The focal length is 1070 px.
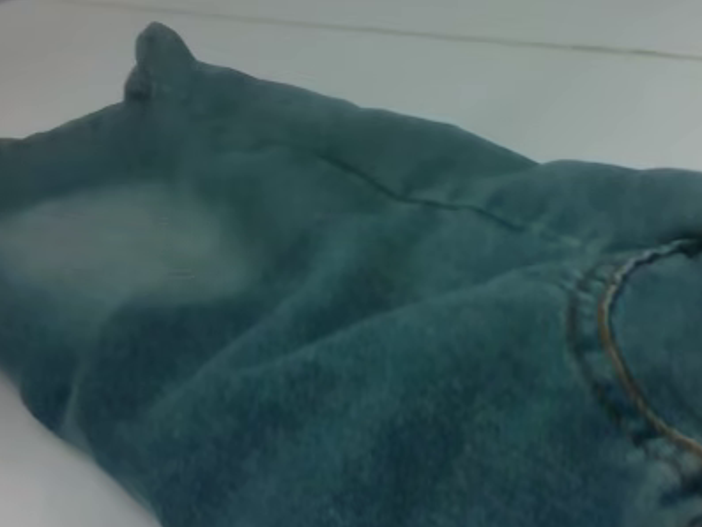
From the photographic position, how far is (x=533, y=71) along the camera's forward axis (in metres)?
0.502

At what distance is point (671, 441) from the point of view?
9.40 inches

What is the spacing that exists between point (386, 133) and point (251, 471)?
0.180m

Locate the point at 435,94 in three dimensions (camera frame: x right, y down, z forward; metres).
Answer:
(0.040, -0.080, 0.507)

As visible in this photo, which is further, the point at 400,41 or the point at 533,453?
the point at 400,41

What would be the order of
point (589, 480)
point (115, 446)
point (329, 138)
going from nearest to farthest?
point (589, 480) < point (115, 446) < point (329, 138)

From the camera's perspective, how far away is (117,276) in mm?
378

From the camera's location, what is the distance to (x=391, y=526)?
0.243 metres

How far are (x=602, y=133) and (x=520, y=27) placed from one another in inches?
5.85

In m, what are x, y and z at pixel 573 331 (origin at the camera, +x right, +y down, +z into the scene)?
(0.056, 0.017, 0.266)

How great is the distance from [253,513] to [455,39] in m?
0.364

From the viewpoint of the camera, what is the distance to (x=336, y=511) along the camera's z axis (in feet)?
0.817

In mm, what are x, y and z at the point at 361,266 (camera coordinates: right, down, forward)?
(3, 1, 335)

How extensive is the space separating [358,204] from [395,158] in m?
0.030

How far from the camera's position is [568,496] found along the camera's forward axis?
23.5 centimetres

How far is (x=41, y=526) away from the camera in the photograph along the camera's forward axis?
30.6cm

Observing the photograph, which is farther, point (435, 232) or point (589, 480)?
point (435, 232)

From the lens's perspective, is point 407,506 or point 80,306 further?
point 80,306

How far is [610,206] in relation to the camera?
12.80 inches

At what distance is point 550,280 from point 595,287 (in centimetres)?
1.2

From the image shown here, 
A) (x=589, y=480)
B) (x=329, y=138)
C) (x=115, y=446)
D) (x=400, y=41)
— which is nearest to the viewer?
(x=589, y=480)

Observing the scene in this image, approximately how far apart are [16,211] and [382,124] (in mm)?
157

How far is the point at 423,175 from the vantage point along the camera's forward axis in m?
0.385
